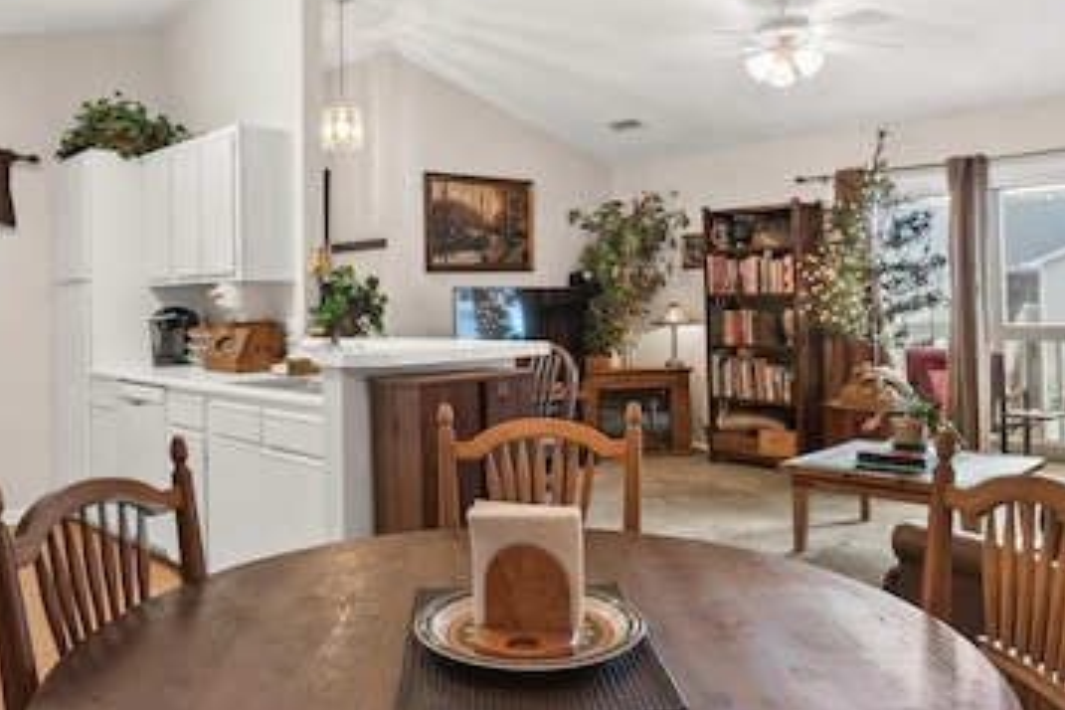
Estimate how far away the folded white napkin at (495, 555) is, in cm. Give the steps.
Edge pixels: (525, 504), (525, 636)
Physical span ≈ 17.4 cm
Span in pixels = 636 - 504 = 132 px
Focal length ≈ 950 px
Distance = focal length × physical span / span in pixels = 950 × 17.4 / 132 = 125.2 cm
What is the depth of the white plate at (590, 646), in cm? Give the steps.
Edge pixels: (411, 631), (647, 631)
Physical span ≈ 32.3 cm
Span in pixels = 647 - 411 = 236 px
Distance = focal length × physical span / span in pixels = 950 × 32.3 / 236 = 130.0 cm
